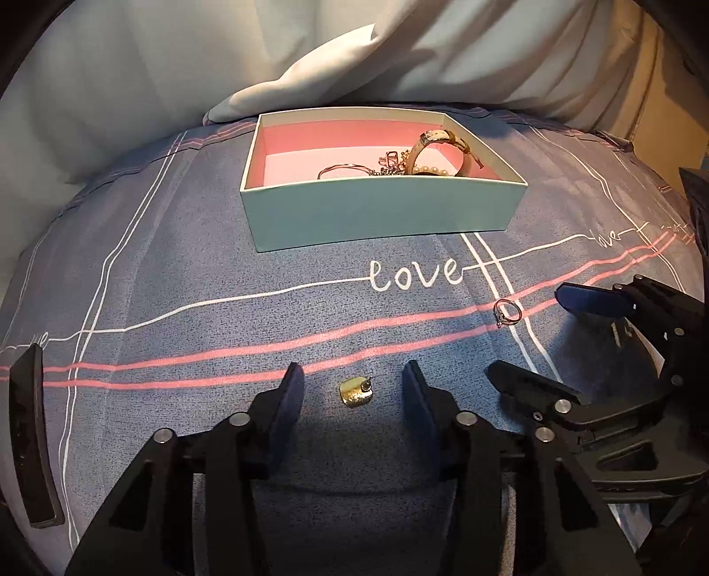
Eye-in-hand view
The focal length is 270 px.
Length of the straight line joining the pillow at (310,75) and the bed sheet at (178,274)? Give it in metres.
roughly 0.26 m
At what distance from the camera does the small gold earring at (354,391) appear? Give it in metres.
roughly 0.12 m
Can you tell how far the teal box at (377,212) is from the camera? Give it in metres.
roughly 0.16 m
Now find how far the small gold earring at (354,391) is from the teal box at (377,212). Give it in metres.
roughly 0.11 m
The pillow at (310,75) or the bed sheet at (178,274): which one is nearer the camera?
the bed sheet
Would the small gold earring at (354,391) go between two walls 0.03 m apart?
yes
